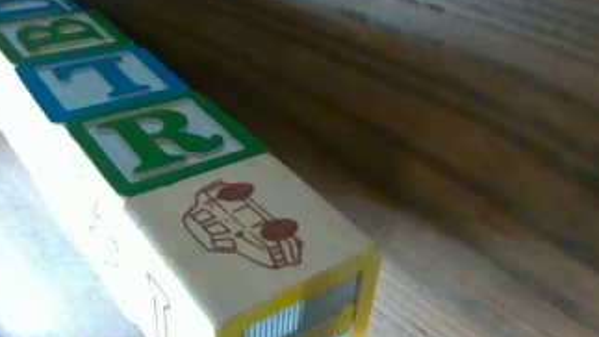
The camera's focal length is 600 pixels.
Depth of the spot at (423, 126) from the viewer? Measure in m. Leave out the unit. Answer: 0.103
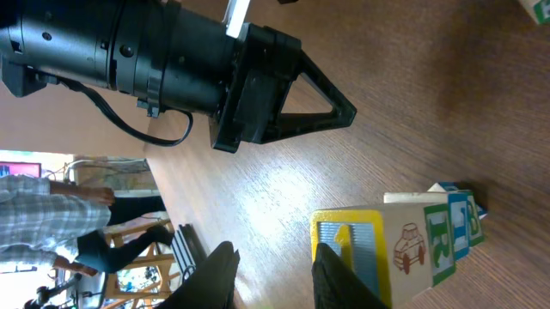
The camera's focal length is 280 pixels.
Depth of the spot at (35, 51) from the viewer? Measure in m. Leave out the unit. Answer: 0.130
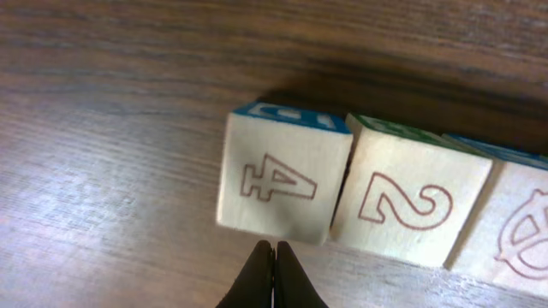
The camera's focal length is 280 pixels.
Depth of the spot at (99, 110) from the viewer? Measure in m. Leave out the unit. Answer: 0.100
